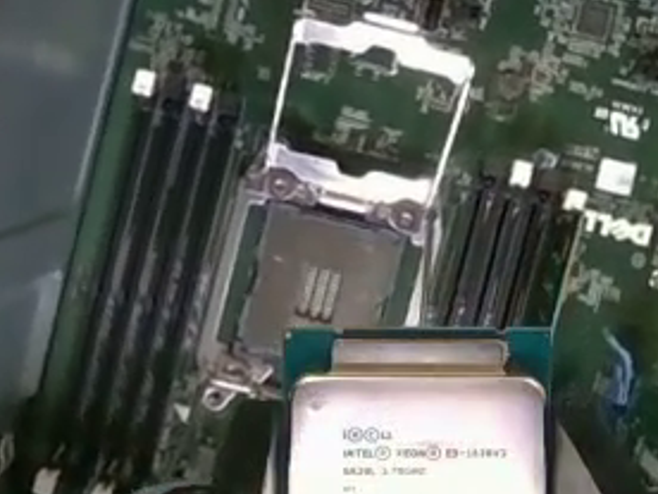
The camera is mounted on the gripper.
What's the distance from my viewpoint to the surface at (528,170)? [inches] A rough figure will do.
13 in.

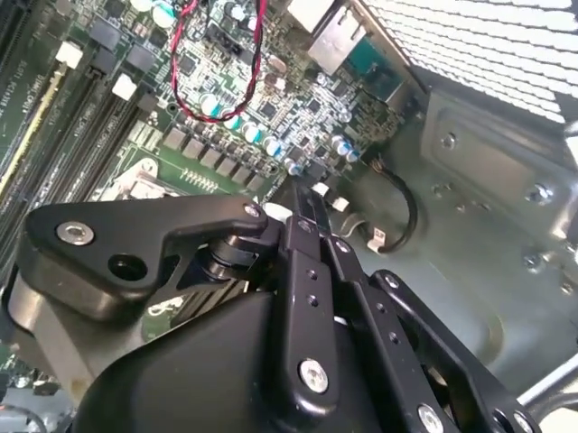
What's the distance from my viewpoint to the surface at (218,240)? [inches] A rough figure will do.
4 in.

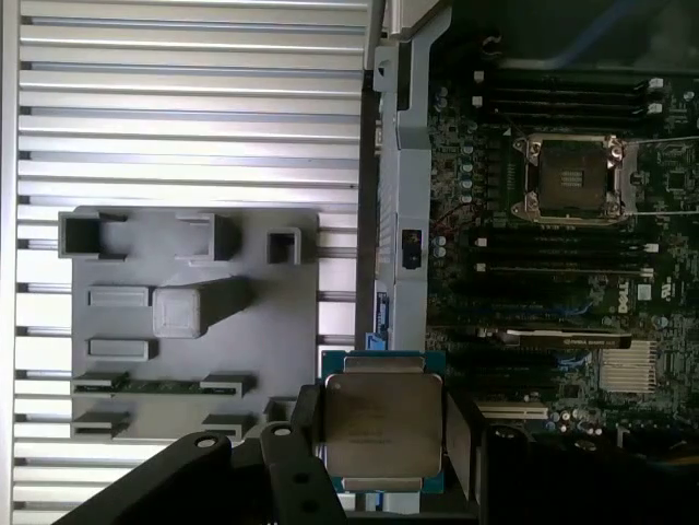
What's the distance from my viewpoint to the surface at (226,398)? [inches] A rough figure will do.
14 in.

